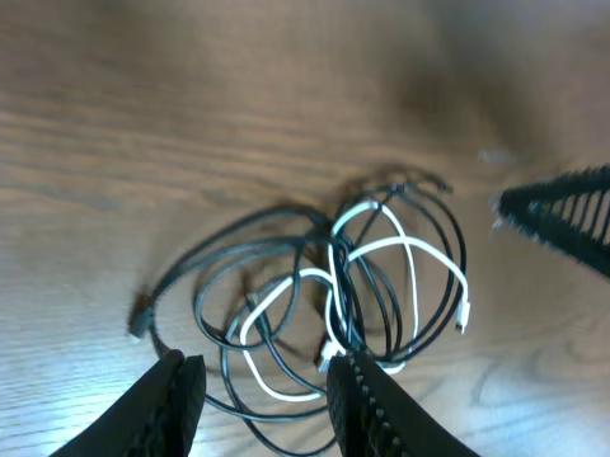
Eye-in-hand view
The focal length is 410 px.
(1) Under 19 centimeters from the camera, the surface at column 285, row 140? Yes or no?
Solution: No.
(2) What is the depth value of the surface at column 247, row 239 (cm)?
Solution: Approx. 32.5 centimeters.
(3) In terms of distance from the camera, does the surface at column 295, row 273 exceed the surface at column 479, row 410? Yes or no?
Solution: No.
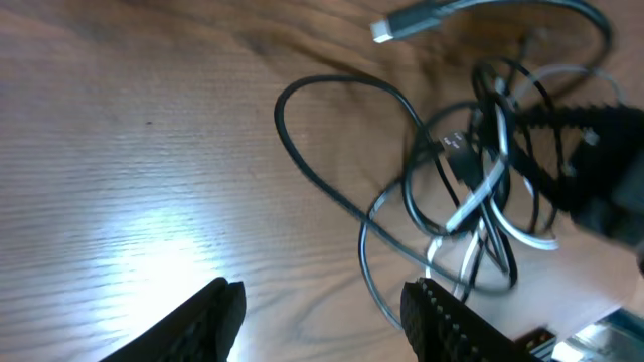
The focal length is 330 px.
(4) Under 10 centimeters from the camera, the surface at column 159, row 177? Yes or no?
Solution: No.
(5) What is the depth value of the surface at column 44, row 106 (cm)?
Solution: Approx. 16.4 centimeters.
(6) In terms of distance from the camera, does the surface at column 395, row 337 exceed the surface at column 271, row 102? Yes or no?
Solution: Yes.
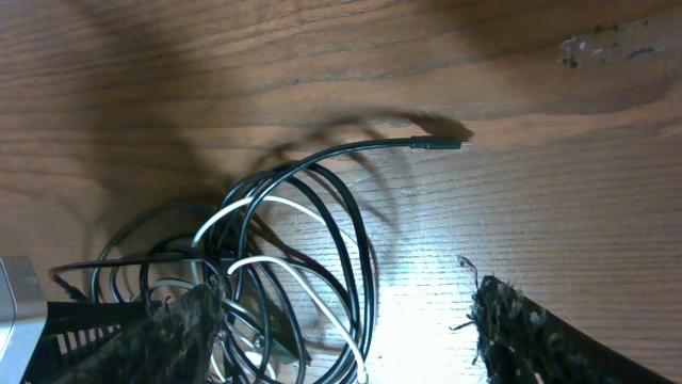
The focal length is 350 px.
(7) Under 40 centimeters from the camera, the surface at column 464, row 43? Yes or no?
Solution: Yes.
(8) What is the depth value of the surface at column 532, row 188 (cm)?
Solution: Approx. 18.0 centimeters.
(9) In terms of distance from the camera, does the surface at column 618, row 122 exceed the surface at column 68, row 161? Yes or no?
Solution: No.
